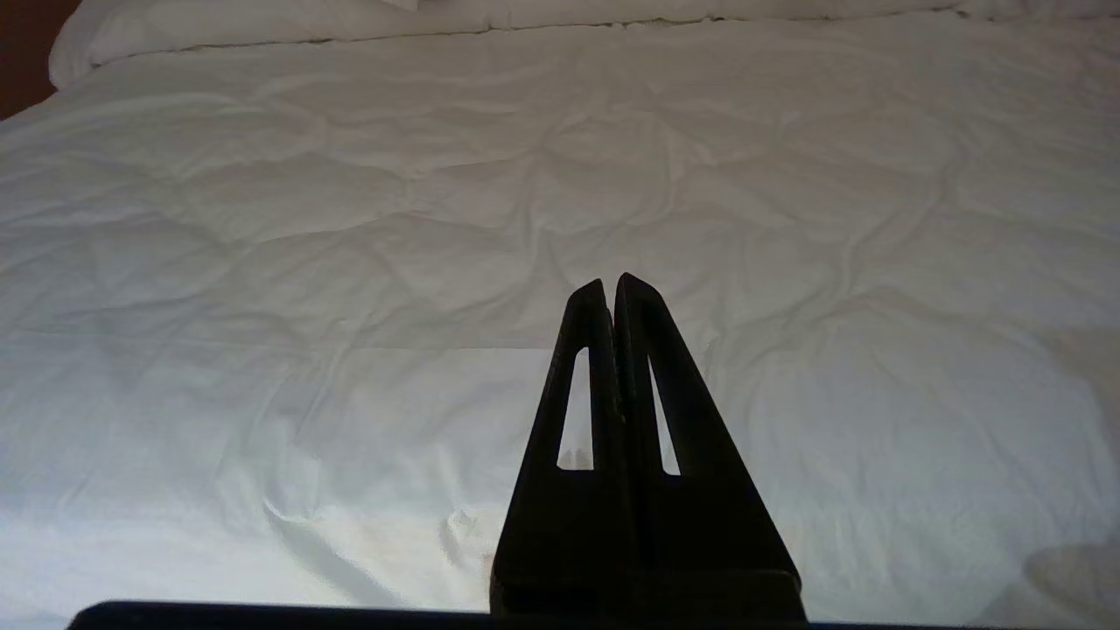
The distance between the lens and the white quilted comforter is 475 mm.
